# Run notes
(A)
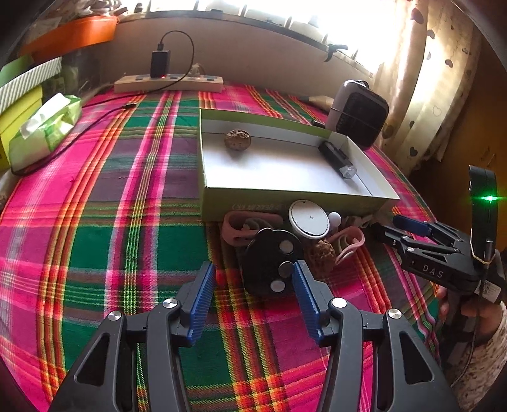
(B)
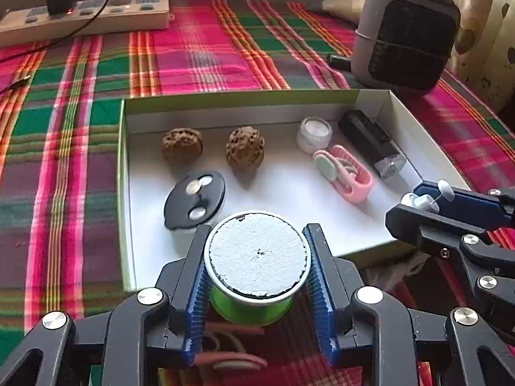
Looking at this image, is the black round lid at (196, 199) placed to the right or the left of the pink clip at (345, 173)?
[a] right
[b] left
b

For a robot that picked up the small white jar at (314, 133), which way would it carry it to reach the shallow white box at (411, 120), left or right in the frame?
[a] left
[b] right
b

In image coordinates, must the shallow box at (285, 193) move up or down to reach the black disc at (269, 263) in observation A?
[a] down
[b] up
a

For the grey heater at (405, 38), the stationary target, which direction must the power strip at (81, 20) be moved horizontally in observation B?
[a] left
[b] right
b

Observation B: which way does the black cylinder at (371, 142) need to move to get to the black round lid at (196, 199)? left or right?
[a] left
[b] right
a

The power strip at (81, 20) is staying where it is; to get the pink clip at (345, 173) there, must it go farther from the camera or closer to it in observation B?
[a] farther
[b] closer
a

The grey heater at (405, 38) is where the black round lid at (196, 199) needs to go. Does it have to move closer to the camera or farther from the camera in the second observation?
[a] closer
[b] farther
b

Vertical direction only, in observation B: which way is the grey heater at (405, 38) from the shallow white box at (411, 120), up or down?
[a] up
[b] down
a

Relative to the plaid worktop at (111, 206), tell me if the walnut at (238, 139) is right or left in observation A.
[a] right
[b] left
a

